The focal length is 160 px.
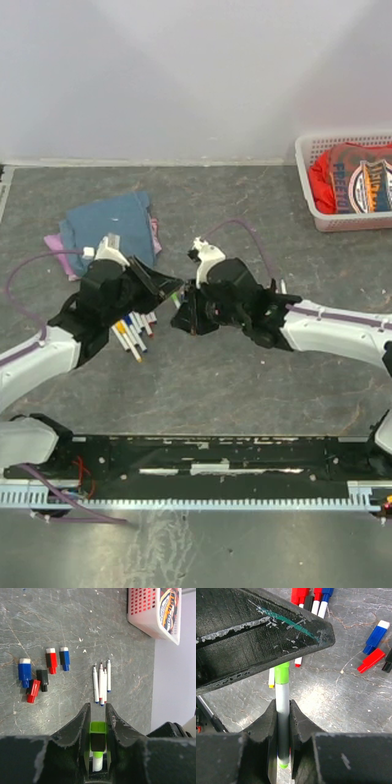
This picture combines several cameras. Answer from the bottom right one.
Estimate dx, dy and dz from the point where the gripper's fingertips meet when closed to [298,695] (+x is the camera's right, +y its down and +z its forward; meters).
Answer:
(0.016, -0.001, 0.104)

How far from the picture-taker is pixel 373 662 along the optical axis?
19.1 centimetres

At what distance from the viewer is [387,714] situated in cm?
19.6

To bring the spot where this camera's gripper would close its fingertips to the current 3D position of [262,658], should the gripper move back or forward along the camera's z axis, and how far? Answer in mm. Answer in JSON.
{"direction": "back", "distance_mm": 66}

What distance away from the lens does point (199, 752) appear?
0.03 m

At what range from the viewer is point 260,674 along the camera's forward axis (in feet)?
0.95

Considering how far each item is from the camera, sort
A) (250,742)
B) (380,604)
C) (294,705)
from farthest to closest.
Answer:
1. (380,604)
2. (294,705)
3. (250,742)

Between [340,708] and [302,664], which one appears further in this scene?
[302,664]

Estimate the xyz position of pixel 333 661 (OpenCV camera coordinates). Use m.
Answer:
(0.056, -0.034, 0.226)

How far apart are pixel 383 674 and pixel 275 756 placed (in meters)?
0.16

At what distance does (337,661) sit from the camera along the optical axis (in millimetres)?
224

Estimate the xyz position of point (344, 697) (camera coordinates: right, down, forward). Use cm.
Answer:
(6.8, 1.5, 22.0)

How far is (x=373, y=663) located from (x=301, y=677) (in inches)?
3.99

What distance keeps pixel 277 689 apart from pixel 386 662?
0.15 meters

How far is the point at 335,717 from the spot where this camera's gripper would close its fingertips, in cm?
10.6

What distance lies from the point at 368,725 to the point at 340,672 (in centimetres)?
7.7

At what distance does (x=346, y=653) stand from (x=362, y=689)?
0.05m

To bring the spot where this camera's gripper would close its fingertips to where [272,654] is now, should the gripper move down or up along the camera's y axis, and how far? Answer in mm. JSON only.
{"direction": "up", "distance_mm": 34}

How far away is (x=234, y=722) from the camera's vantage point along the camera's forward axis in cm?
32.5

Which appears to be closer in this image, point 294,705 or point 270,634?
point 270,634

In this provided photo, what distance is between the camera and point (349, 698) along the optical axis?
0.712 feet

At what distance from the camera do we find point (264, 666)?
8.2 centimetres

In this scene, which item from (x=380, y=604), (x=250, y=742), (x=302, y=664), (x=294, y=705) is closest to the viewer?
(x=250, y=742)

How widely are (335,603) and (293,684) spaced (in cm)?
13.2

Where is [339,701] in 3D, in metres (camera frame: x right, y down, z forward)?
(0.063, 0.022, 0.223)

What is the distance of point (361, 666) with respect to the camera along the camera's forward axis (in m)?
0.20
